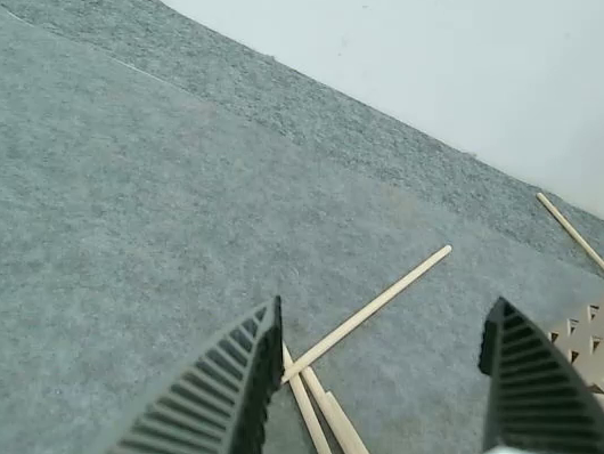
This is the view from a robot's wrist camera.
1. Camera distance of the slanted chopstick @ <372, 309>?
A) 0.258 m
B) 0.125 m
A
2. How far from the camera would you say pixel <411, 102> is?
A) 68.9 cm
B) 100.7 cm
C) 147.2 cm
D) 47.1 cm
D
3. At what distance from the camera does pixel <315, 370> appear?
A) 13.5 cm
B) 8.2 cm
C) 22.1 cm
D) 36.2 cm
C
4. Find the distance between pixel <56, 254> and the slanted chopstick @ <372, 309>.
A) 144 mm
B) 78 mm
A
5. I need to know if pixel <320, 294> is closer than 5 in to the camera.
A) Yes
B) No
B
